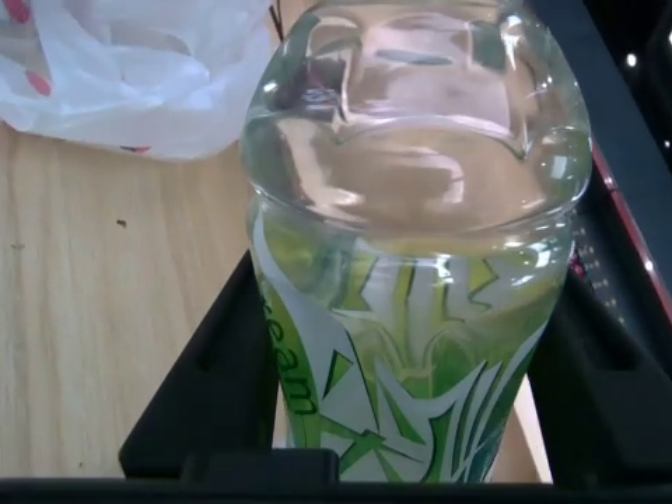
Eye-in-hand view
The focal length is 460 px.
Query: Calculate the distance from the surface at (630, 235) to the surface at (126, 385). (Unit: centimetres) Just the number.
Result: 194.2
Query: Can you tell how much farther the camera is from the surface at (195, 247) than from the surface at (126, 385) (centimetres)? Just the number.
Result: 8.7
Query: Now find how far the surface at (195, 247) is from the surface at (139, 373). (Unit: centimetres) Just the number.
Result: 9.9
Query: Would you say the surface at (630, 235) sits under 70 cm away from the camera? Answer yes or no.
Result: no
